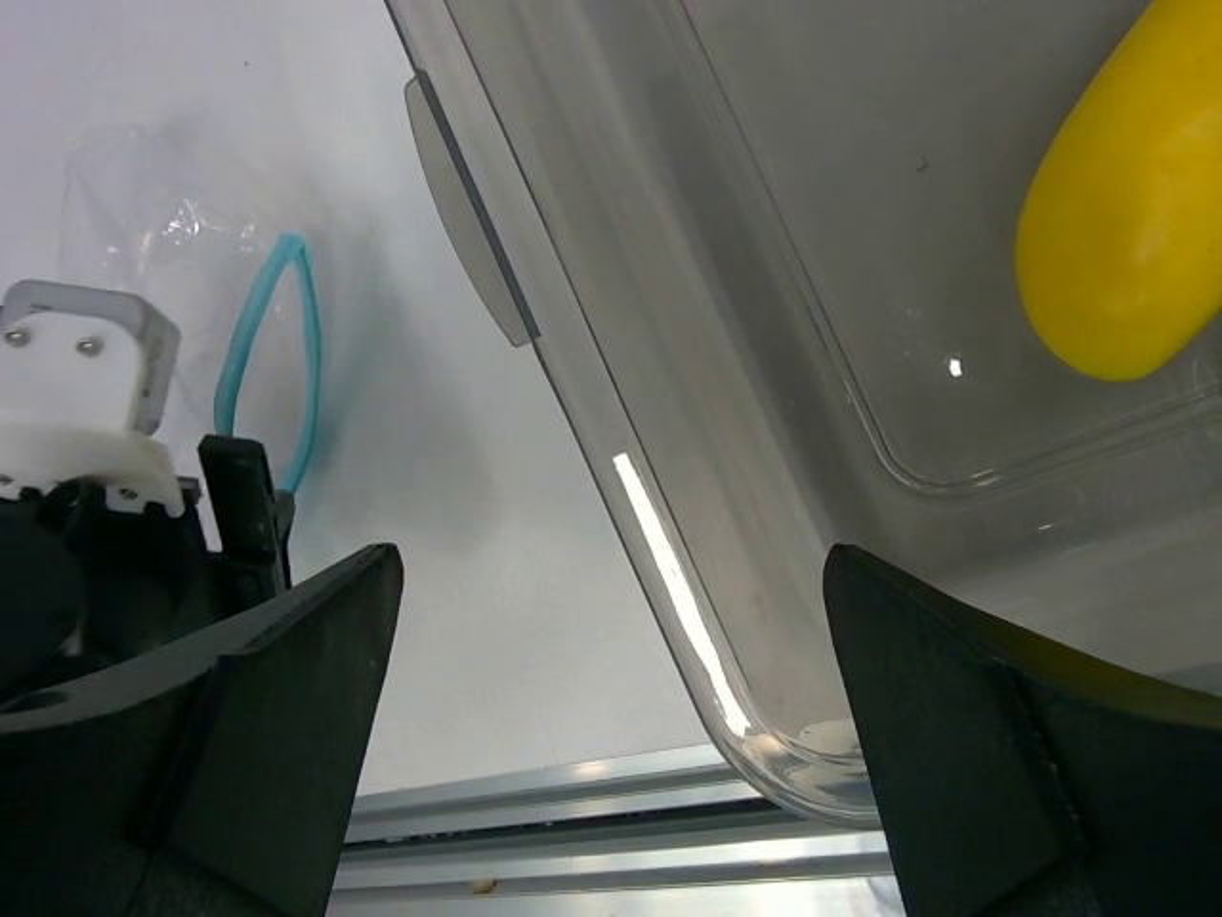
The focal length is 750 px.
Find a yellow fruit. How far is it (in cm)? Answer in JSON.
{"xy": [1117, 258], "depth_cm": 19.1}
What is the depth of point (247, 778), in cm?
8.9
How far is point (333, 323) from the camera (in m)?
0.374
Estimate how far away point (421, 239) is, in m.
0.344
